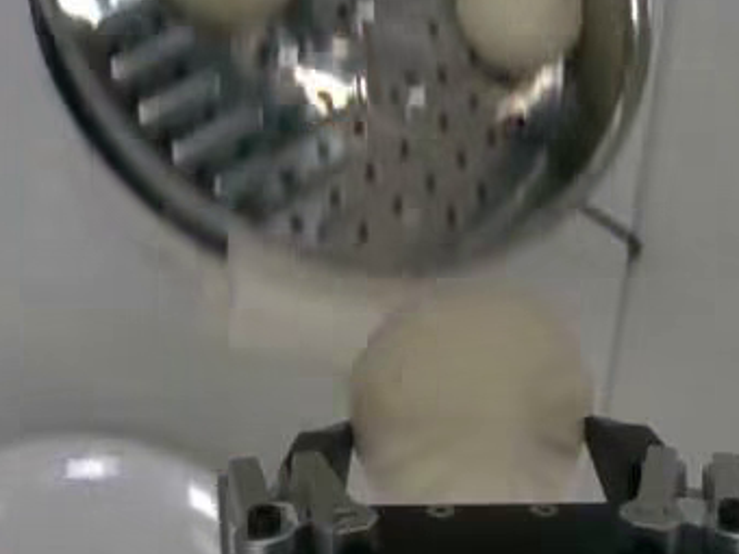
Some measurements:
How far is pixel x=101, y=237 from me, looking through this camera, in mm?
479 millimeters.
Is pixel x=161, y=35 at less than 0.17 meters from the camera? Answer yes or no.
No.
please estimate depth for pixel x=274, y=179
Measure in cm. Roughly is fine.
37 centimeters, roughly.
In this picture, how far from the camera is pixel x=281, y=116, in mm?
I'd estimate 370 millimeters.
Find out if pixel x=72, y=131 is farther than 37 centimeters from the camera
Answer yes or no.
Yes.
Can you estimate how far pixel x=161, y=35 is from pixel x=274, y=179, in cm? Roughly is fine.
The distance is about 9 centimeters.
